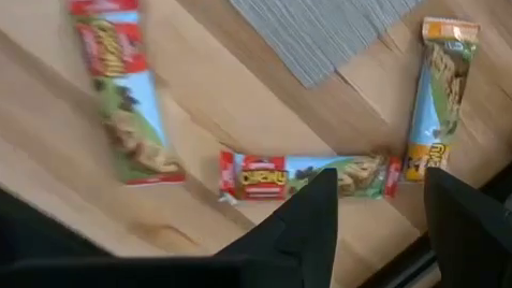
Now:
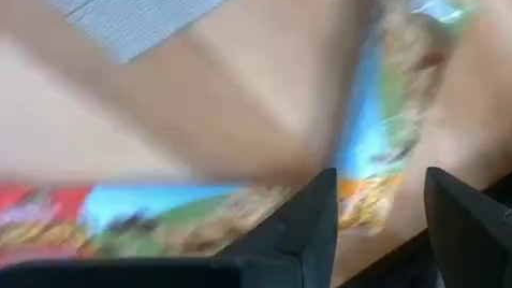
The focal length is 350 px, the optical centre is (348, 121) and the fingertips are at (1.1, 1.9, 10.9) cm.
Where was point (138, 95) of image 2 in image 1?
[313, 104]
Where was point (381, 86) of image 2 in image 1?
[432, 91]
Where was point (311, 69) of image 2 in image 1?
[395, 85]
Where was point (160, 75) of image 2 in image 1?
[324, 93]
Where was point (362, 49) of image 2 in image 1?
[421, 72]
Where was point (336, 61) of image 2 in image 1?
[408, 79]
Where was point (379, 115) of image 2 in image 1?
[432, 107]
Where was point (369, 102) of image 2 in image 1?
[427, 101]
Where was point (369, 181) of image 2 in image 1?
[434, 146]
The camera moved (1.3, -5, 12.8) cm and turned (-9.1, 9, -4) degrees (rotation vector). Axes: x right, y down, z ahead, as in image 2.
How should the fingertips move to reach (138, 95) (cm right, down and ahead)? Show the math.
Match in image 1: (313, 104)
Lens distortion: small
With the camera's turn undone = (313, 104) rotated by (9.1, -9, 4) degrees = (258, 41)
Shift in x = 258 - 138 = 120 px
Pixels from centre = 258 - 348 = -90 px
Depth = (focal length * move right - pixels from centre * move ahead) / shift = (350 * 1.3 - (-90) * 12.8) / 120 = (455 - (-1152)) / 120 = 1607 / 120 = 13.4 cm
Right of the camera = (x - centre x) * depth / focal length = (138 - 348) * 13.4 / 350 = -8.0 cm
Down from the camera = (y - centre y) * depth / focal length = (95 - 121) * 13.4 / 350 = -1.0 cm
From the fingertips = (right, down, depth) - fingertips = (-8.0, -1.0, 13.4) - (1.1, 1.9, 10.9) = (-9.1, -2.9, 2.5) cm
Between the fingers? no
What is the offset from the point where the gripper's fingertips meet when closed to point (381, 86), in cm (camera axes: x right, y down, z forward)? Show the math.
Match in image 1: (432, 91)
Lens distortion: small
With the camera's turn undone = (432, 91) rotated by (9.1, -9, 4) degrees = (381, 39)
Shift in y = 39 - 86 = -47 px
Pixels from centre = 39 - 121 = -82 px
Depth = (focal length * move down - pixels from centre * move ahead) / shift = (350 * (-5) - (-82) * 12.8) / (-47) = (-1750 - (-1049.6)) / (-47) = -700.4 / (-47) = 14.9 cm
Right of the camera = (x - centre x) * depth / focal length = (381 - 348) * 14.9 / 350 = 1.4 cm
Down from the camera = (y - centre y) * depth / focal length = (86 - 121) * 14.9 / 350 = -1.5 cm
From the fingertips = (right, down, depth) - fingertips = (1.4, -1.5, 14.9) - (1.1, 1.9, 10.9) = (0.3, -3.4, 4.0) cm
Between the fingers? no
